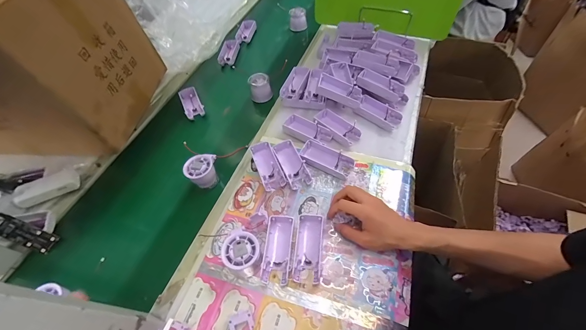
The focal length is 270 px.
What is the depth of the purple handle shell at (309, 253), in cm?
44.9
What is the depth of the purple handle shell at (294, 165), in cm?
54.3
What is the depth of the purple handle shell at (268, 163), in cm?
54.5
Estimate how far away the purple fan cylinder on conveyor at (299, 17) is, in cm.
87.8
